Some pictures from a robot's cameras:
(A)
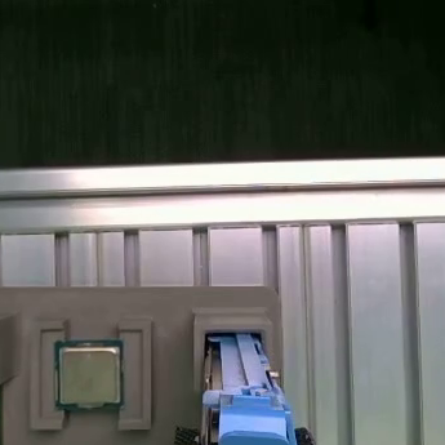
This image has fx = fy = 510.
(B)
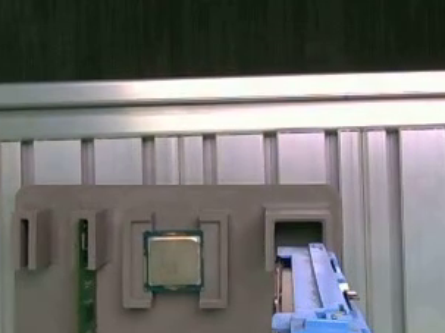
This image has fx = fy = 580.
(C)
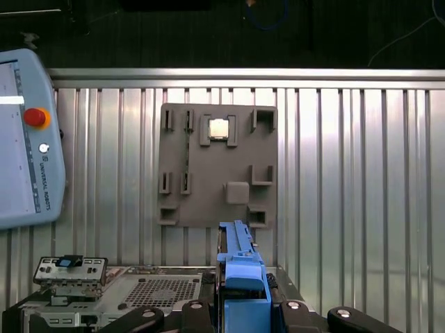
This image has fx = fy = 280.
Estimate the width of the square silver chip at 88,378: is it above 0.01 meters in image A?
Yes
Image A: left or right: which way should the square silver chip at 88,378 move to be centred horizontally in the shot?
Right
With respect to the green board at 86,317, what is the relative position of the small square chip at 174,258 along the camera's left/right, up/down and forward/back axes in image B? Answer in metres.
0.053 meters right, 0.035 meters up, 0.005 meters forward
